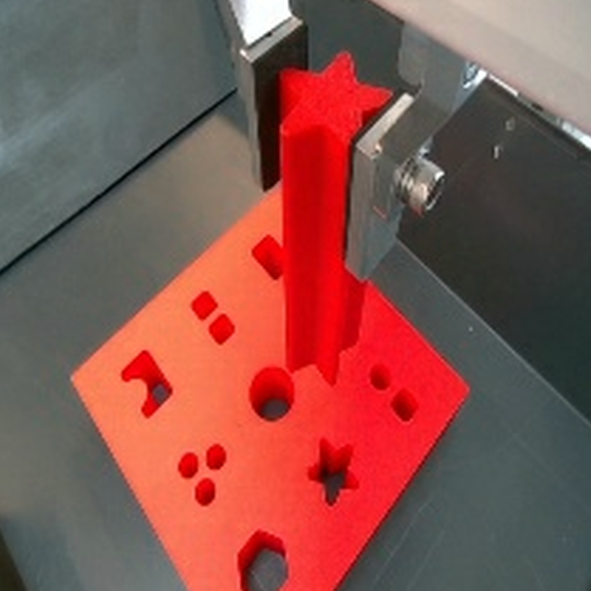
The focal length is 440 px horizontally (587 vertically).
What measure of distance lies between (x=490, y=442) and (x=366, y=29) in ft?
0.962

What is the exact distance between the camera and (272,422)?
1.107 ft

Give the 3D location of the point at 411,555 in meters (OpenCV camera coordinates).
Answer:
(0.091, 0.153, 0.344)

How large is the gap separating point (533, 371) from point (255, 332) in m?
0.261

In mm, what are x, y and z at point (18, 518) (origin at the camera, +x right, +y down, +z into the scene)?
(-224, 136, 354)

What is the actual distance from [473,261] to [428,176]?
0.337m

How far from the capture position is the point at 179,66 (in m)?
0.526

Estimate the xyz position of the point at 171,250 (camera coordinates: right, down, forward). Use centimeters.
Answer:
(-13.2, -3.6, 46.8)

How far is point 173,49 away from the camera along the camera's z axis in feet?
1.693

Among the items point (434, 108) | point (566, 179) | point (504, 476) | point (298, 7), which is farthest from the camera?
point (298, 7)

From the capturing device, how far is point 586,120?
0.065m

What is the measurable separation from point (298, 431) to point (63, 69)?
0.360 meters

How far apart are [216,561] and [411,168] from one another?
0.849 ft

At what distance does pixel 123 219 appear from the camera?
1.589 ft

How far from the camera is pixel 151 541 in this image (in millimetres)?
347

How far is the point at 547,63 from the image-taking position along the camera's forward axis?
2.57 inches

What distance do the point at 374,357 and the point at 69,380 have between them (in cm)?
27.7

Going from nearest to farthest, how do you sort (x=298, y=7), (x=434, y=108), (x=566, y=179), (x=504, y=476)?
(x=434, y=108) < (x=566, y=179) < (x=504, y=476) < (x=298, y=7)

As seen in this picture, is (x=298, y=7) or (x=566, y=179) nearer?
(x=566, y=179)

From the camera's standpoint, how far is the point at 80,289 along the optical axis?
44.5 centimetres

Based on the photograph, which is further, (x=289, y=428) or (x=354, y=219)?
(x=289, y=428)

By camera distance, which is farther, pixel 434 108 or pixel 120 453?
pixel 120 453

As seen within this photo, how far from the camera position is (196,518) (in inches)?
12.13
